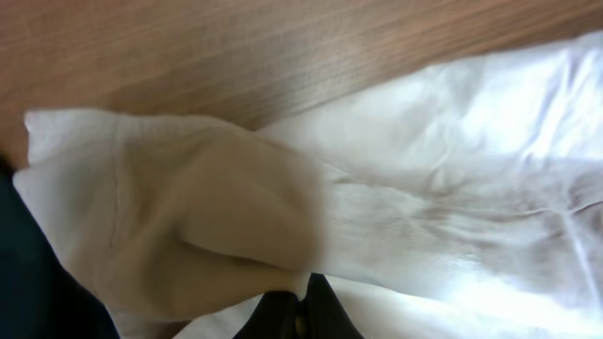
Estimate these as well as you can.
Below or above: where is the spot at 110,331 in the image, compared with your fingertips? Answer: Below.
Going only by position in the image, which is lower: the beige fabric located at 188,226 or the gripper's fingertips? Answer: The gripper's fingertips.
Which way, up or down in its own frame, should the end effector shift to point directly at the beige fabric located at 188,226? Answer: Down.
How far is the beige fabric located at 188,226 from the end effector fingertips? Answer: 9.3 cm.
